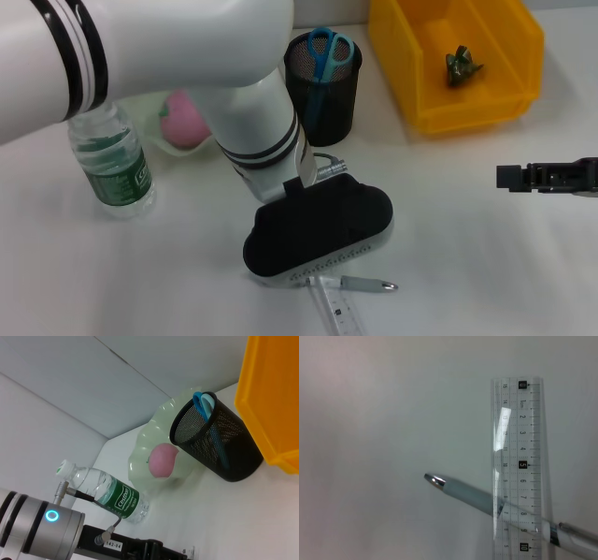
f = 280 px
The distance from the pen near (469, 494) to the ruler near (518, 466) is 38 mm.
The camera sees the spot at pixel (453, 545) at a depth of 204 mm.
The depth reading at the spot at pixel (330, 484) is 225 mm.
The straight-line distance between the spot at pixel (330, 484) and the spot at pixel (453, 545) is 106 mm.
